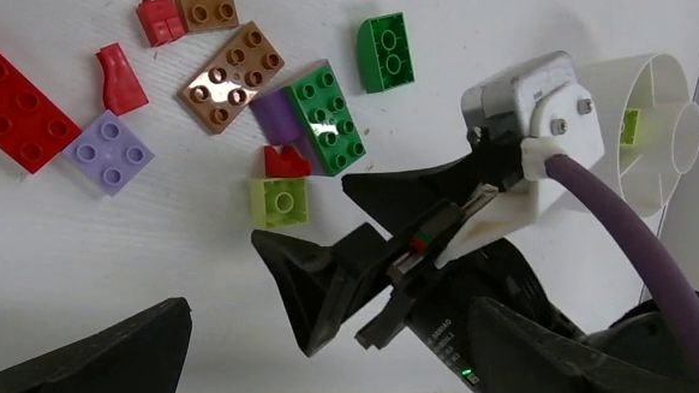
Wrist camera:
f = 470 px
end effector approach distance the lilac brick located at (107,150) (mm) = 108
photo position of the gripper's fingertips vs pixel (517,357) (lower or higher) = higher
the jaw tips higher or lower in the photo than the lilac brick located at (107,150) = lower
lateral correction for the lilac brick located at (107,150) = left
